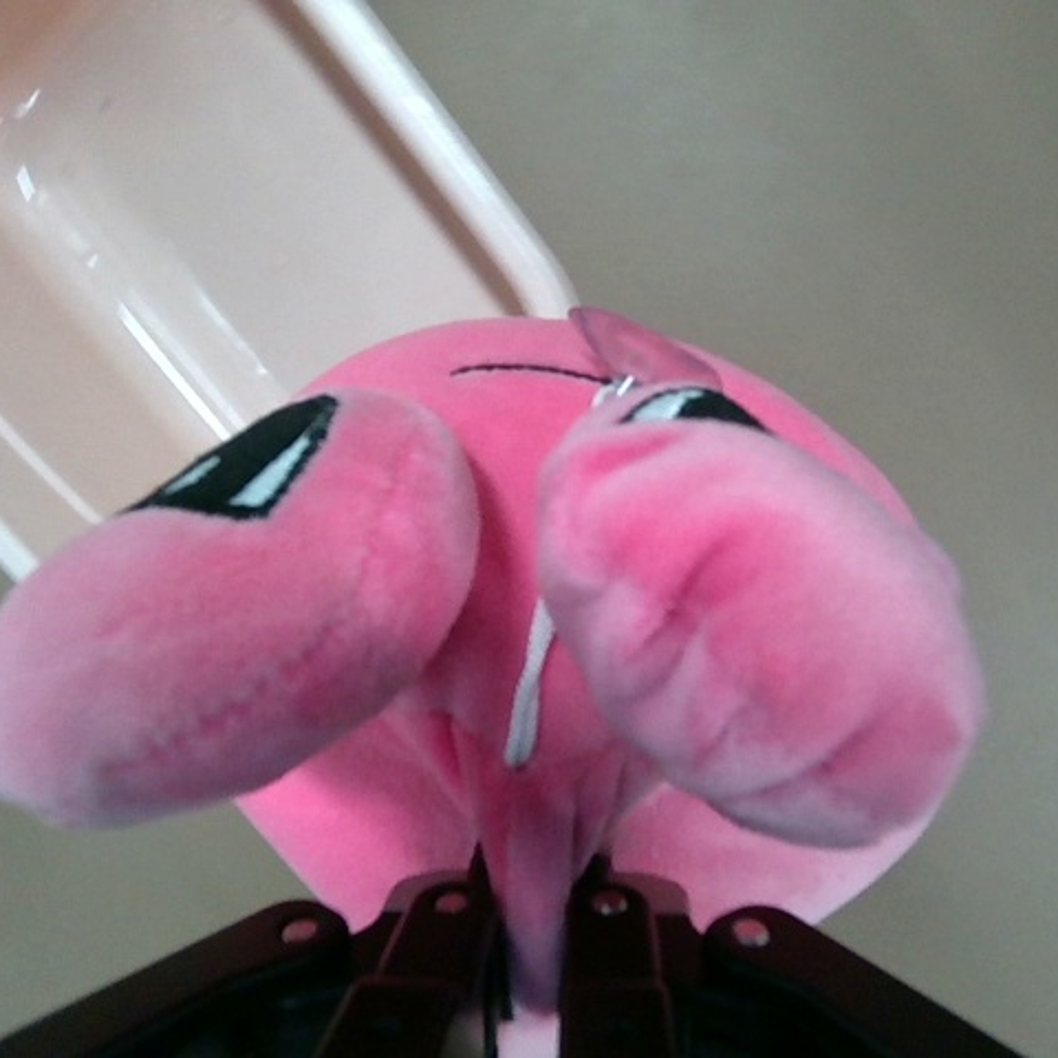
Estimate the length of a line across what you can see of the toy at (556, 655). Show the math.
Physical size ~ 10.8 cm
Opposite edges: (148, 496), (938, 804)
Apparent size = sqrt((938 - 148)**2 + (804 - 496)**2) = 848 px
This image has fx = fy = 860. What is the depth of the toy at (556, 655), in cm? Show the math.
Distance = focal length * physical size / apparent size = 860 * 10.8 / 848 = 11.0 cm
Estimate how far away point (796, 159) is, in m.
0.408
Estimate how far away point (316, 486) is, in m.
0.110
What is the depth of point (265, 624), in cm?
9.9
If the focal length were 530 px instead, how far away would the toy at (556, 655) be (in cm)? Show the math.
Distance = focal length * physical size / apparent size = 530 * 10.8 / 848 = 6.8 cm
